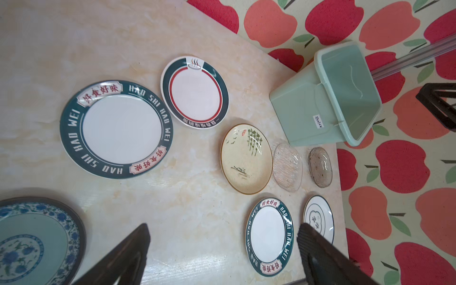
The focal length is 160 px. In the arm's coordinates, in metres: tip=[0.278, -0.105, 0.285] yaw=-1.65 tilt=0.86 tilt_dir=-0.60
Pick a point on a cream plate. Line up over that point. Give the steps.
Cream plate: pixel (246, 154)
Spot straight below the gripper: (155, 198)
Error right in the image ≈ 0.233 m
Error up in the image ≈ 0.101 m
Image right, in the arm's axes = (cos(yaw), sin(yaw)) = (cos(-1.65), sin(-1.65)) = (-0.079, -0.997)
Image up, in the arm's axes = (-sin(yaw), cos(yaw)) = (0.997, -0.079)
Move = error right × image right + error up × image up = 0.233 × (-0.079, -0.997) + 0.101 × (0.997, -0.079) = (0.082, -0.240) m
Goal = tip + move = (0.278, -0.105) + (0.082, -0.240) = (0.360, -0.345) m
Length of the move = √(0.082² + (-0.240)²) = 0.254 m
Already lined up (within 0.02 m)? 0.254 ≥ 0.02, so no
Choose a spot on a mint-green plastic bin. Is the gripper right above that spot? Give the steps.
Mint-green plastic bin: pixel (326, 103)
Spot straight below the gripper: (155, 198)
Error right in the image ≈ 0.380 m
Error up in the image ≈ 0.217 m
Image right, in the arm's axes = (cos(yaw), sin(yaw)) = (cos(-1.65), sin(-1.65)) = (-0.079, -0.997)
Image up, in the arm's axes = (-sin(yaw), cos(yaw)) = (0.997, -0.079)
Move = error right × image right + error up × image up = 0.380 × (-0.079, -0.997) + 0.217 × (0.997, -0.079) = (0.186, -0.396) m
Goal = tip + move = (0.278, -0.105) + (0.186, -0.396) = (0.464, -0.501) m
Length of the move = √(0.186² + (-0.396)²) = 0.438 m
Lined up (within 0.02 m)? 0.438 ≥ 0.02, so no
